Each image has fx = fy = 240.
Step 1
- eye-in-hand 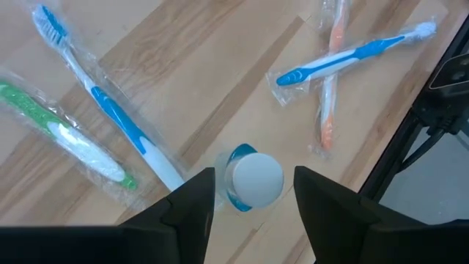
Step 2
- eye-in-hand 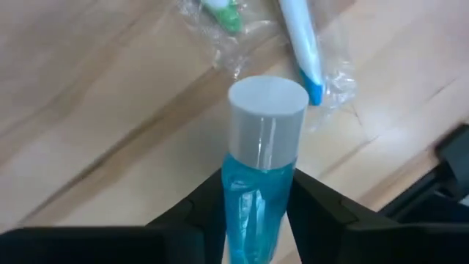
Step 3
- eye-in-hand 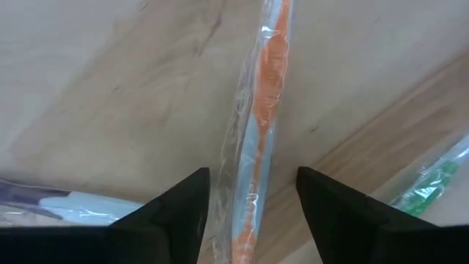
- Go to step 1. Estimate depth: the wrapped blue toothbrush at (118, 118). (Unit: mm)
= 168
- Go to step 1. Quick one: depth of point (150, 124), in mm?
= 179
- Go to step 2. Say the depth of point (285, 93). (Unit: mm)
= 75
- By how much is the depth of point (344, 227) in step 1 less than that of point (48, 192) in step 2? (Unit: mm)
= 32
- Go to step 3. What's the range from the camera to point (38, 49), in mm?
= 94
